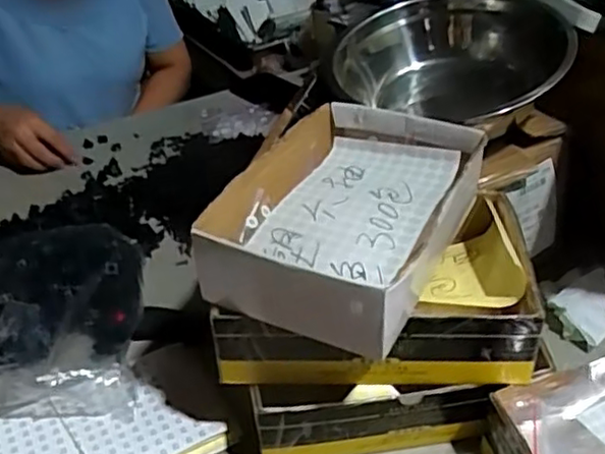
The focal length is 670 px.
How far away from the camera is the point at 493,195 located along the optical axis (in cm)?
61.0

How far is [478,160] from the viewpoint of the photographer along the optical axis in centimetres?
53.3

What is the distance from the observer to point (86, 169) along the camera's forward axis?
3.150 ft

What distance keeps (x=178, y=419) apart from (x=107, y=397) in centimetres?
7.2

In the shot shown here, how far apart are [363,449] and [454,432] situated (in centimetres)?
7.9

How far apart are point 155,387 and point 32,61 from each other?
66.6cm

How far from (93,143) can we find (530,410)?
0.750m

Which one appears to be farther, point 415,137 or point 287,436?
point 415,137

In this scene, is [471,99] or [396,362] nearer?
[396,362]

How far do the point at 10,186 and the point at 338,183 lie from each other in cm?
59.2

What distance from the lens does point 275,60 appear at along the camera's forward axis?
1.330 m

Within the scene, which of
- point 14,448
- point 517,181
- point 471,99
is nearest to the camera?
point 14,448

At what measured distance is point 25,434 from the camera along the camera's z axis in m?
0.596

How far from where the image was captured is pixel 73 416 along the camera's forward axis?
610 mm

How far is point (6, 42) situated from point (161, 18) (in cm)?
27.1

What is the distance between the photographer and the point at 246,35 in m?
1.381

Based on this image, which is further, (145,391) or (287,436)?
(145,391)

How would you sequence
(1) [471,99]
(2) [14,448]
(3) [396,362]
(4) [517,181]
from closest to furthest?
(3) [396,362] < (2) [14,448] < (4) [517,181] < (1) [471,99]

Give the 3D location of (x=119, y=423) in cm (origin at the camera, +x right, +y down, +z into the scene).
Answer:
(-16.1, 17.4, 60.1)

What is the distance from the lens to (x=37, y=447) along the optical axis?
588 mm

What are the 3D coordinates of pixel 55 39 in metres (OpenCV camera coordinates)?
(-0.419, -0.320, 1.163)

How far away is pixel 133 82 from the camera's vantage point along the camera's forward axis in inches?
49.71

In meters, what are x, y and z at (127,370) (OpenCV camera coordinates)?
(-0.168, 0.138, 0.656)
